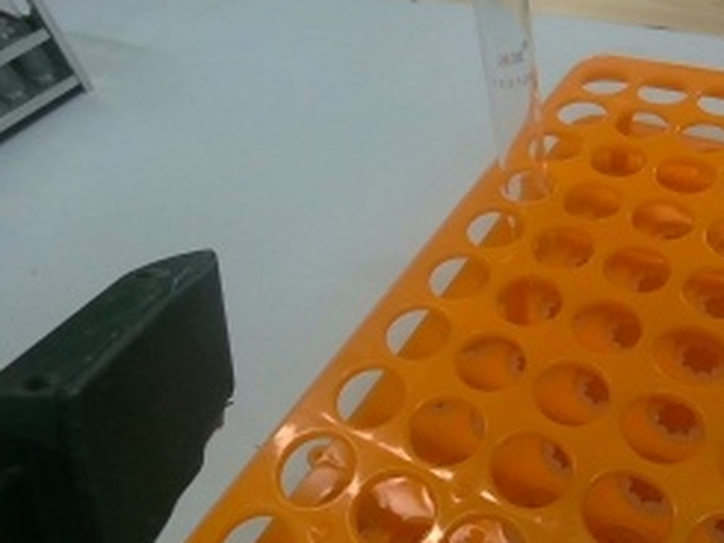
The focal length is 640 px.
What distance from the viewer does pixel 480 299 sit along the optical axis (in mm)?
176

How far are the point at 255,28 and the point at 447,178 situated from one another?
226 mm

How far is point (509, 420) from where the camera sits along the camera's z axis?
14.8cm

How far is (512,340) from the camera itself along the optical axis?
16.4cm

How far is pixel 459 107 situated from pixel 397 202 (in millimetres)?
77

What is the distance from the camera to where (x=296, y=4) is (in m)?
0.464

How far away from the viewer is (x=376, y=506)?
14.4 cm

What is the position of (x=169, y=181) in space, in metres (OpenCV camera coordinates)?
(-0.094, -0.045, 0.341)

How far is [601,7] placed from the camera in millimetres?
418

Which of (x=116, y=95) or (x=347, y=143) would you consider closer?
(x=347, y=143)

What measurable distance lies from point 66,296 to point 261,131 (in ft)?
0.419

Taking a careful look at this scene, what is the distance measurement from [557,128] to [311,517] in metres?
0.155

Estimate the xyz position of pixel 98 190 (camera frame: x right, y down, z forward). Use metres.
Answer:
(-0.131, -0.041, 0.349)

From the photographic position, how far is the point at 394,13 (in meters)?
0.424

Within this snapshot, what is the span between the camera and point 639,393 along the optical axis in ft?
0.472

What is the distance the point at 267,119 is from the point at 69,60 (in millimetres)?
140

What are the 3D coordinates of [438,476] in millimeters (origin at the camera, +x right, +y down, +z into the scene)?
(18, 46, 143)

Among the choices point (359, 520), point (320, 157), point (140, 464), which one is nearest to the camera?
point (140, 464)

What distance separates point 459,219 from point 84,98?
1.020ft

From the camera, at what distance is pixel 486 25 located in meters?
0.171

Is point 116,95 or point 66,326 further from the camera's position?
point 116,95

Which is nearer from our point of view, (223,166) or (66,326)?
(66,326)

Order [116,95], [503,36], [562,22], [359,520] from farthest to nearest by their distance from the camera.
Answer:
1. [116,95]
2. [562,22]
3. [503,36]
4. [359,520]
